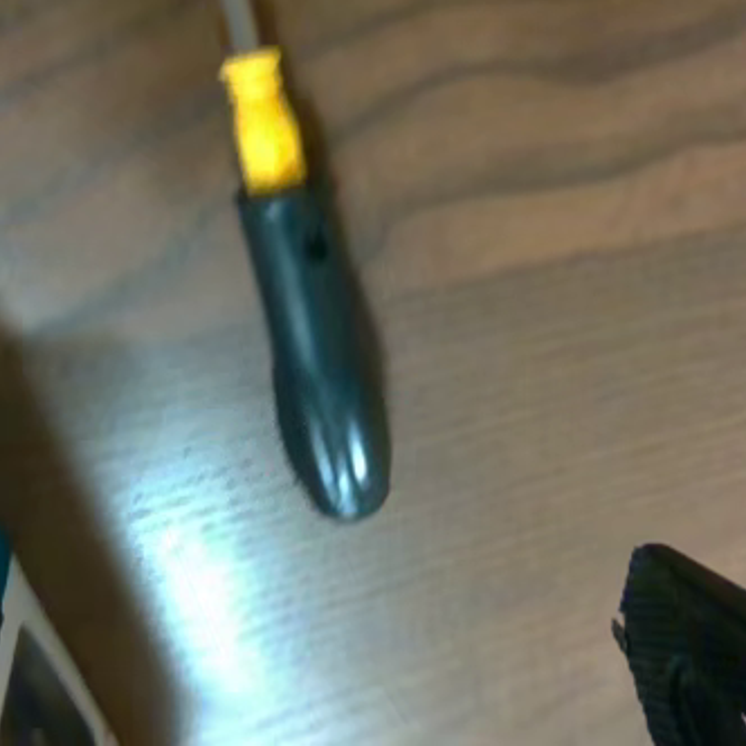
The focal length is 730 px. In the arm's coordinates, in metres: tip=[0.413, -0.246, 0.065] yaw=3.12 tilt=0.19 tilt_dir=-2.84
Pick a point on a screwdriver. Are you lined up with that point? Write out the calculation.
Screwdriver: pixel (317, 320)
Spot straight below the gripper: (245, 378)
Gap right in the picture ≈ 0.013 m
Gap up in the picture ≈ 0.019 m
Picture right, in the arm's axes = (cos(yaw), sin(yaw)) = (cos(3.12), sin(3.12)) = (-1.000, 0.022)
Picture up, in the arm's axes = (-sin(yaw), cos(yaw)) = (-0.022, -1.000)
Move = gap right × picture right + gap up × picture up = 0.013 × (-1.000, 0.022) + 0.019 × (-0.022, -1.000) = (-0.013, -0.019) m
Target = tip + move = (0.413, -0.246) + (-0.013, -0.019) = (0.400, -0.265) m
Distance to move = √((-0.013)² + (-0.019)²) = 0.023 m
Lined up (within 0.02 m)? 0.023 ≥ 0.02, so no
